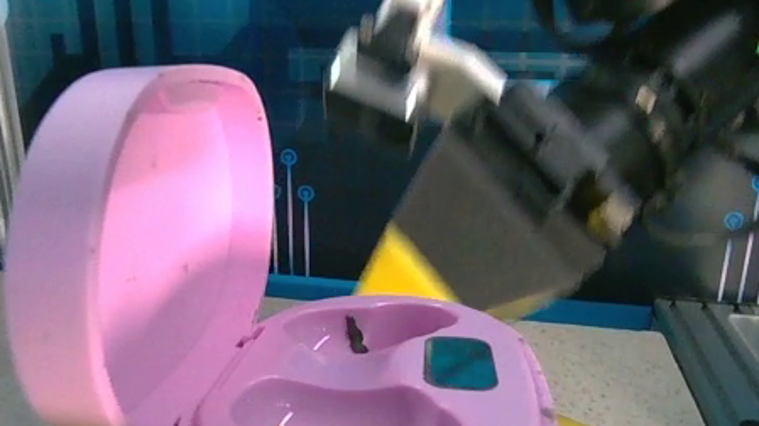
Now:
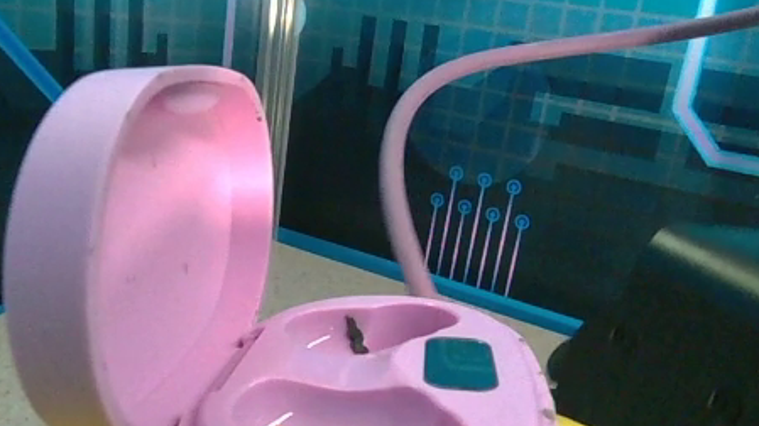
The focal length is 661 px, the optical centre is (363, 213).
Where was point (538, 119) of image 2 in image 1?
[297, 78]
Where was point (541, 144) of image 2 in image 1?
[307, 105]
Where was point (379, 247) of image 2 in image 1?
hidden
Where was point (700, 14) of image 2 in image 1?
out of view
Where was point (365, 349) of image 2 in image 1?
moved
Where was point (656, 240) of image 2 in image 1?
moved
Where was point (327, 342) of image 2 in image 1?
moved
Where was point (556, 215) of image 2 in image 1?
[340, 179]
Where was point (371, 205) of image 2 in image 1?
hidden
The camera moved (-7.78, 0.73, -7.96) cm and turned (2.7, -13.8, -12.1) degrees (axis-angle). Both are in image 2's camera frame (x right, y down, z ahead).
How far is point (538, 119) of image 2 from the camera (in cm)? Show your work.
In image 1: (297, 78)
Lens distortion: small
Without the rotation = (297, 78) rotated by (-2.7, 13.8, 12.1) degrees = (482, 115)
Disparity in x = 482 − 538 = -56 px
Pixels from centre = 482 − 363 = 119 px
Depth = (focal length × move right − pixels from centre × move ahead) / disparity = (661 × (-7.78) − 119 × (-7.96)) / (-56) = (-5142.58 − (-947.24)) / (-56) = -4195.34 / (-56) = 74.9 cm
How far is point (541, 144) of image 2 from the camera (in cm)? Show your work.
In image 1: (307, 105)
Lens distortion: small
Without the rotation = (307, 105) rotated by (-2.7, 13.8, 12.1) degrees = (487, 143)
Disparity in x = 487 − 541 = -54 px
Pixels from centre = 487 − 363 = 124 px
Depth = (focal length × move right − pixels from centre × move ahead) / disparity = (661 × (-7.78) − 124 × (-7.96)) / (-54) = (-5142.58 − (-987.04)) / (-54) = -4155.54 / (-54) = 77.0 cm
